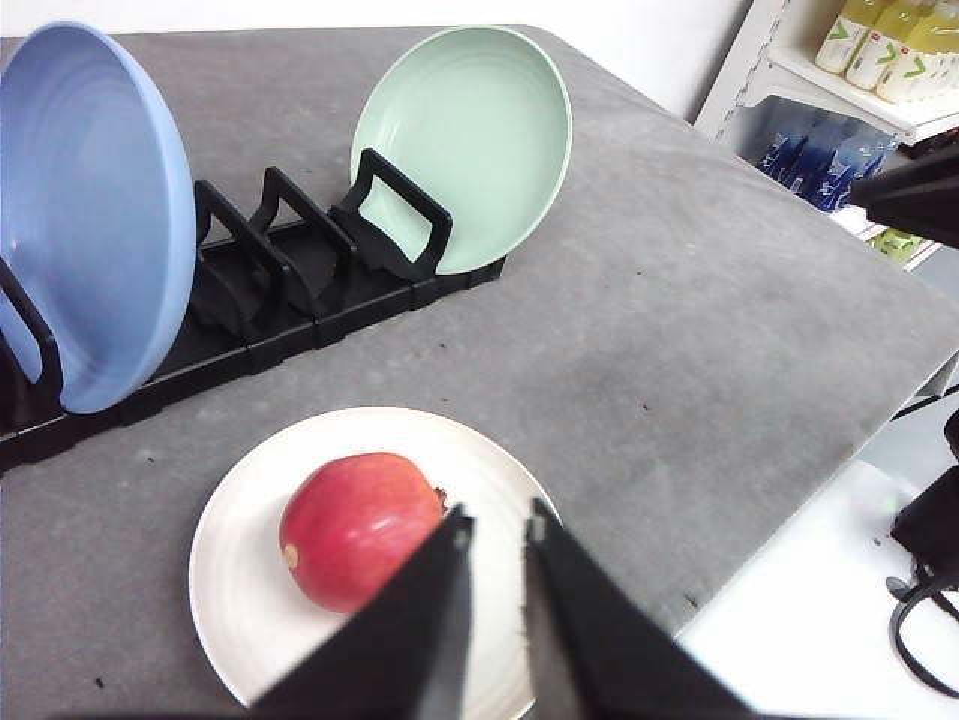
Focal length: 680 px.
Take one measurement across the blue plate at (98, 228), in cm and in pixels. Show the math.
Real size ≈ 19.1 cm
Opposite edges: (97, 32), (97, 410)
Size in pixels = 410 - 32 = 378 px
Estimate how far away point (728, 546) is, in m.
0.465
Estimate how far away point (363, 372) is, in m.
0.486
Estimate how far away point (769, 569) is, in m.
0.461
